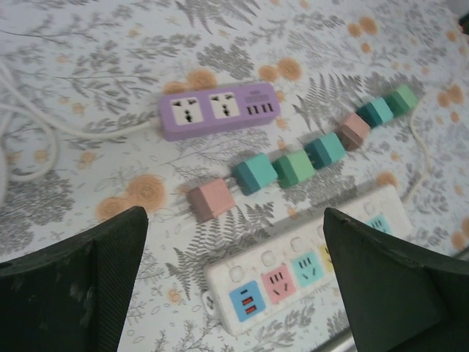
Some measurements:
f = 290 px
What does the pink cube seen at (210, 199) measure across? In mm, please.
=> 46 millimetres
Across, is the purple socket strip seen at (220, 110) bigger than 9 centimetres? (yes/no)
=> no
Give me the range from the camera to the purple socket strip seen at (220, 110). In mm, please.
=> 363 millimetres
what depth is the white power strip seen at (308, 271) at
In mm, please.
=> 346 millimetres
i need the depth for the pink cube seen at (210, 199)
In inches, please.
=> 13 inches
